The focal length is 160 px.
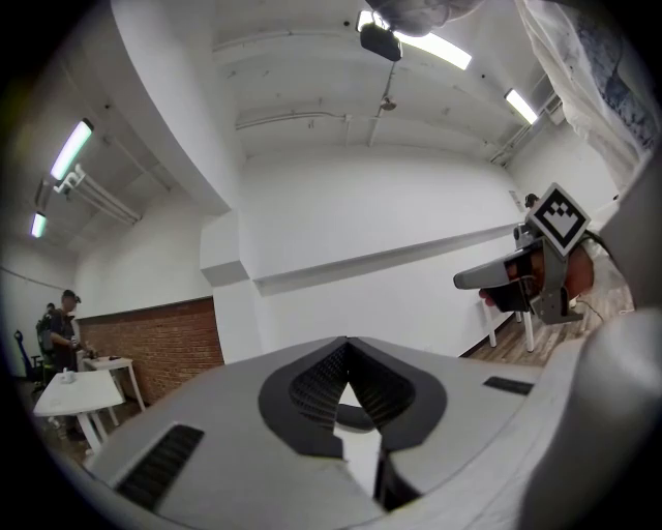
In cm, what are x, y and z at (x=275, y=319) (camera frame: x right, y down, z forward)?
(-55.9, 52.1, 133.3)

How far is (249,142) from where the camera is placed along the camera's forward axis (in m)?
1.419

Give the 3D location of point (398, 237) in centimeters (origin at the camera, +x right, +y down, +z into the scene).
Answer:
(62.2, -25.2, 149.2)

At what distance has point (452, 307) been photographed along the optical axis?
1533 mm

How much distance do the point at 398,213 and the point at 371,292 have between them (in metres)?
0.881

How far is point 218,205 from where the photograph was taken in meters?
1.117

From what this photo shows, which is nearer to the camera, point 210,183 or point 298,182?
point 210,183

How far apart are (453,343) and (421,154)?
2.631m

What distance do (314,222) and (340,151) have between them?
3.627ft

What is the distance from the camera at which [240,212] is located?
127.0cm

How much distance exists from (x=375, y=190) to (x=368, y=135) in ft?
2.853

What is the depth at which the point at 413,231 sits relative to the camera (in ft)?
5.025

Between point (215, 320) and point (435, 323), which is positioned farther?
point (435, 323)

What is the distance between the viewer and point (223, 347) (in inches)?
40.74

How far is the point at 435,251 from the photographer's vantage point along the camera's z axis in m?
1.700

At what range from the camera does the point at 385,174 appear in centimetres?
171.0

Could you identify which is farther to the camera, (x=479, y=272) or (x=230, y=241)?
(x=230, y=241)

